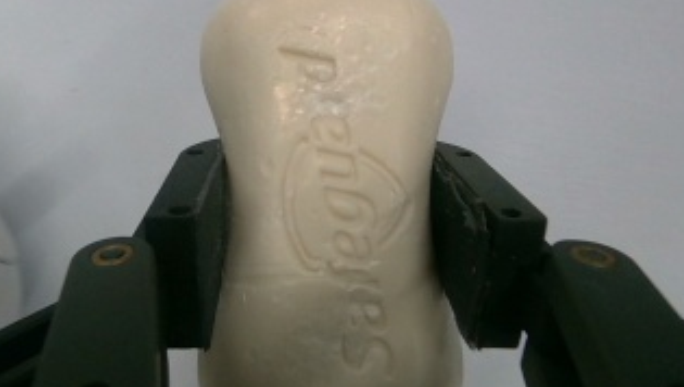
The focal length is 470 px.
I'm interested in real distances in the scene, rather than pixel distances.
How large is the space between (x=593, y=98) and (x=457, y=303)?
0.156 m

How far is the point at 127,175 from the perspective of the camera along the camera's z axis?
0.181m

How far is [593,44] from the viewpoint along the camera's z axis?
208mm

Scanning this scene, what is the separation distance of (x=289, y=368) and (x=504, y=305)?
38 mm

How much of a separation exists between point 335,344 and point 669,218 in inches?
7.06

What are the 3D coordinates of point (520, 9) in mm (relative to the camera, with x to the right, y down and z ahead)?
(75, -78, 206)

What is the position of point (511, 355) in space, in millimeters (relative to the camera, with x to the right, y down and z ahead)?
(64, 62, 187)

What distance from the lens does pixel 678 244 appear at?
0.660 ft

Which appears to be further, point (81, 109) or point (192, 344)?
point (81, 109)

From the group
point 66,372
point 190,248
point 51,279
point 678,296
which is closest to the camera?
point 66,372

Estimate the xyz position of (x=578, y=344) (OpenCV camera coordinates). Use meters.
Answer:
(0.030, 0.019, 0.064)

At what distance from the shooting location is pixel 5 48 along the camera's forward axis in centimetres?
18.3

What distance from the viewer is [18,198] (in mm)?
175

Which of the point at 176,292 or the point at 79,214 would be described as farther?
the point at 79,214

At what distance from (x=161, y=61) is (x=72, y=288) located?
0.490 ft

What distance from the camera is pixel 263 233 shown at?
0.276ft

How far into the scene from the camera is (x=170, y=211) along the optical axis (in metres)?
0.074

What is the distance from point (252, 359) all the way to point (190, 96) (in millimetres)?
135

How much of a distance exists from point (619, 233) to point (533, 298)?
5.71 inches

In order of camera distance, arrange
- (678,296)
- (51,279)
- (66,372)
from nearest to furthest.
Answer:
1. (66,372)
2. (51,279)
3. (678,296)

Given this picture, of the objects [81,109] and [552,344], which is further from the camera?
[81,109]

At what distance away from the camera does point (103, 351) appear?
52 millimetres

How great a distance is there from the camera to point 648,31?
212 millimetres
